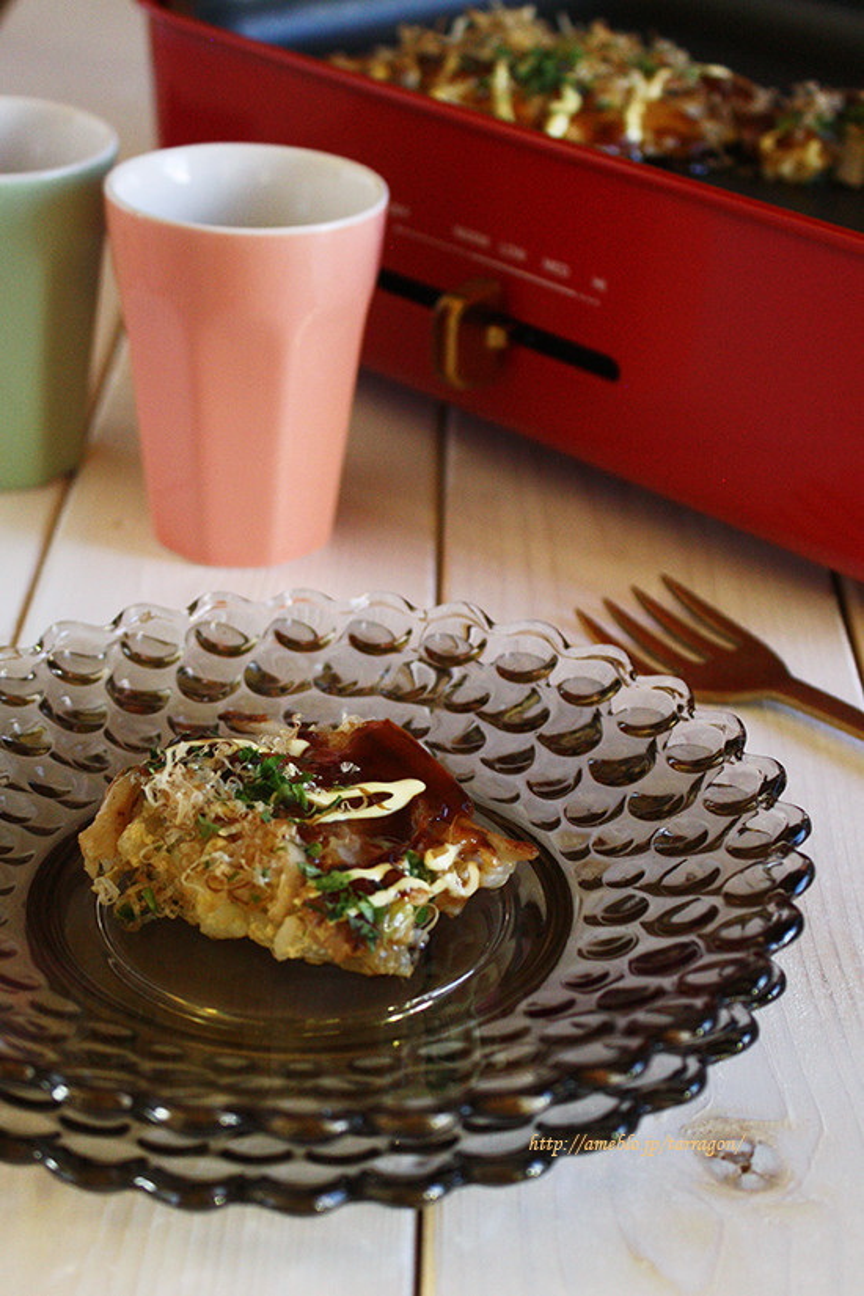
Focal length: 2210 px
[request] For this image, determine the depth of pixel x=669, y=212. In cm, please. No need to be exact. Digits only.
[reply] 58
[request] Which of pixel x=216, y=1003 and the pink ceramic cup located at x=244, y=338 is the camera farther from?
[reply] pink ceramic cup located at x=244, y=338
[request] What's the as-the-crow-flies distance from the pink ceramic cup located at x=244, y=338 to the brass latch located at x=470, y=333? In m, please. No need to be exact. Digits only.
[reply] 0.08
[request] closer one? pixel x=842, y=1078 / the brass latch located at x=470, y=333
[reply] pixel x=842, y=1078
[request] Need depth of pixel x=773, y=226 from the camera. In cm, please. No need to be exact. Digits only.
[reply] 56
